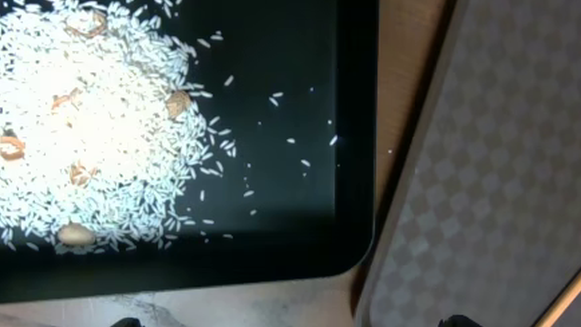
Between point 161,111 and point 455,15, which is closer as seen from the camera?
point 161,111

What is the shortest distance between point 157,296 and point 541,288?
264 millimetres

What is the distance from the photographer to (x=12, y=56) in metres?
0.225

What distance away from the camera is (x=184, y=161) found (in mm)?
248

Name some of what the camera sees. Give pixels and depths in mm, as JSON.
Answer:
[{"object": "black tray", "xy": [300, 24], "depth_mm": 251}]

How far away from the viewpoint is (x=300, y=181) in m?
0.262

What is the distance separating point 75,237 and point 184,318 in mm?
80

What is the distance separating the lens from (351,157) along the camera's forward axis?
254 mm

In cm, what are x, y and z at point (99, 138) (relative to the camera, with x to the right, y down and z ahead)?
(-10.4, -1.3, 23.8)

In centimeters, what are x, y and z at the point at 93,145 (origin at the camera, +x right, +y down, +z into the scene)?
(-10.8, -1.0, 23.7)

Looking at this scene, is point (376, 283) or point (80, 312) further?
point (376, 283)

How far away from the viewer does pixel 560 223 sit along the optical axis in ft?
0.983

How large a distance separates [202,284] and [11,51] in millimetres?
155

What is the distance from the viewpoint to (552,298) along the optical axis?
1.006ft

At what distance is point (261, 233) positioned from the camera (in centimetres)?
26.2

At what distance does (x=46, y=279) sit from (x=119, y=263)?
3.8cm

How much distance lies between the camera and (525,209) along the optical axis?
29.3cm
